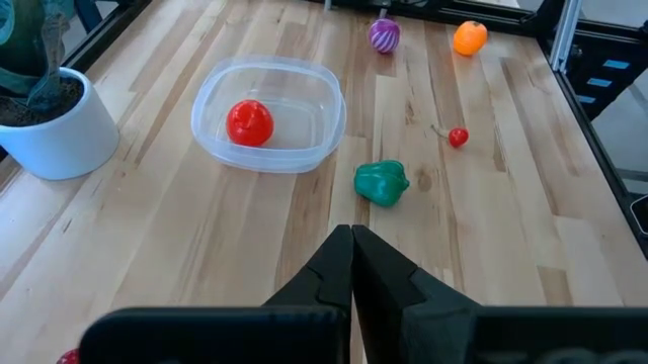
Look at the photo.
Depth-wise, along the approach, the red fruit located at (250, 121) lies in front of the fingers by 27.6 cm.
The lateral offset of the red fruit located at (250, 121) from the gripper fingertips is 9.7 cm left.
